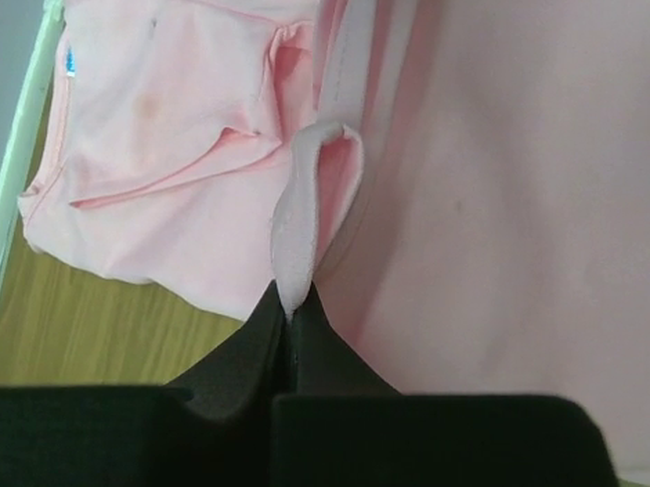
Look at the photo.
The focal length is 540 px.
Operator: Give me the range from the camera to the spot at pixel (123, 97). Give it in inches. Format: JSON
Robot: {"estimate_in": 11.7}
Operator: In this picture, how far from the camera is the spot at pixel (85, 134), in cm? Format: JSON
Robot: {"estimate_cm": 31.3}
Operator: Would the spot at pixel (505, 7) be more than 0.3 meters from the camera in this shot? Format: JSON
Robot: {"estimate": false}
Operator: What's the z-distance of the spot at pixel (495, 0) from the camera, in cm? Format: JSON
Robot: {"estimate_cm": 18.2}
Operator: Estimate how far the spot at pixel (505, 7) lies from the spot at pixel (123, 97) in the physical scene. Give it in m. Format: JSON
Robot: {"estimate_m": 0.209}
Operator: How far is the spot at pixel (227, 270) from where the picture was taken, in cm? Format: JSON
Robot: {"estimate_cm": 27.0}
